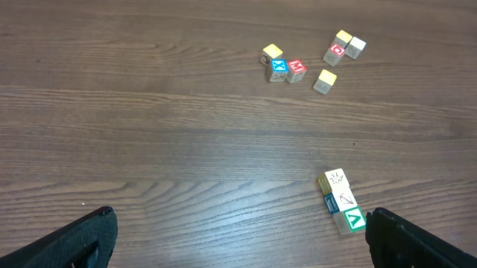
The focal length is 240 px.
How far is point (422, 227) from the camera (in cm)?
38.0
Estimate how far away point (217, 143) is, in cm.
39.9
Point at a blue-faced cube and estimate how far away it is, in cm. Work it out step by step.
Pixel: (277, 71)
Edges: (278, 59), (278, 81)
Span in the image = 81 − 59 = 22 px
Actual span ≈ 4.0 cm
Distance from the camera = focal length × actual span / span in the image = 240 × 4.0 / 22 = 43.6 cm
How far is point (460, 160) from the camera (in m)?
0.453
